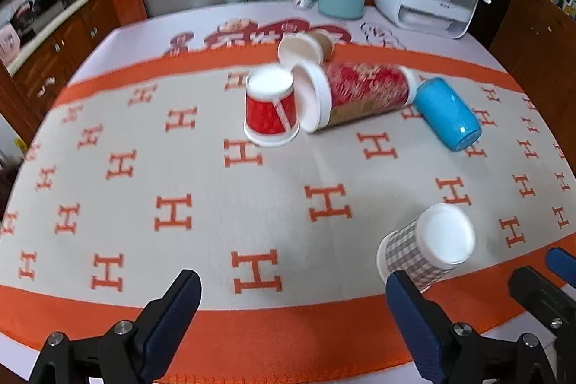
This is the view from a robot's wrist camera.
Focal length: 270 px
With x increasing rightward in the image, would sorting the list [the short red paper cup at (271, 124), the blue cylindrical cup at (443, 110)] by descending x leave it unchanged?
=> no
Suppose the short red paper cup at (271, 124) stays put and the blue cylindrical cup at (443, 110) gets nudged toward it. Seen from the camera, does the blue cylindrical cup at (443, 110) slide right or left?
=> left
